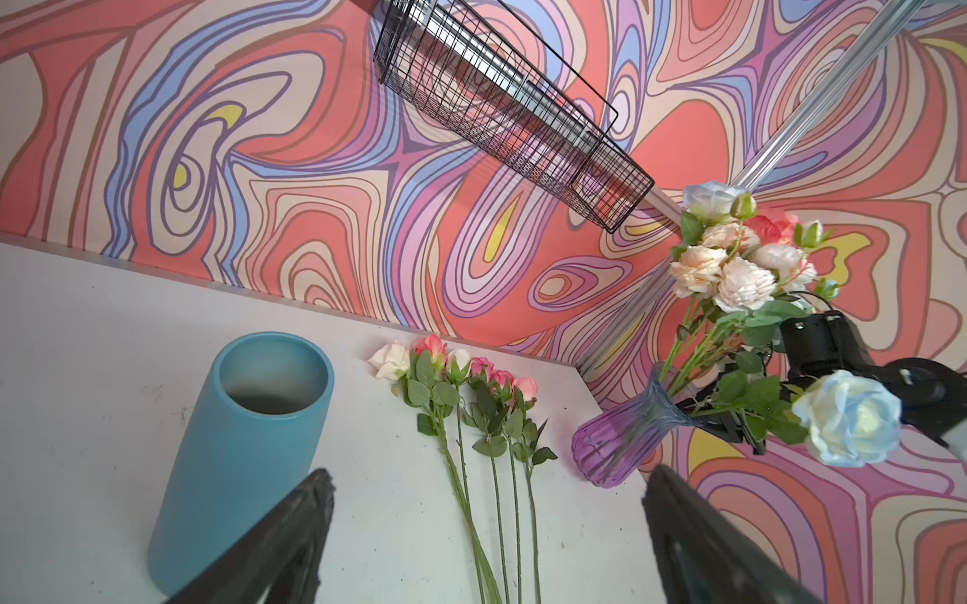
Q: If I crop the image to keep only what lies right of the gripper, will the teal ceramic cylinder at (253, 431) still be in the crop? Return JSON.
A: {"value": "no"}
Q: If you tore the picture into two strips with a vertical tear separating the white flower at (747, 286) from the teal ceramic cylinder at (253, 431), which strip would the teal ceramic cylinder at (253, 431) be on, the right or left strip? Return JSON.
A: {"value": "left"}
Q: If an object at the centre and the white flower at (747, 286) were listed from left to right, would the white flower at (747, 286) be listed after or before the centre object? Return JSON.
A: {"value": "after"}
Q: If you crop this photo a little at a time from the top edge, which of the white flower at (747, 286) or the teal ceramic cylinder at (253, 431) gets cut off first? Return JSON.
A: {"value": "the white flower"}
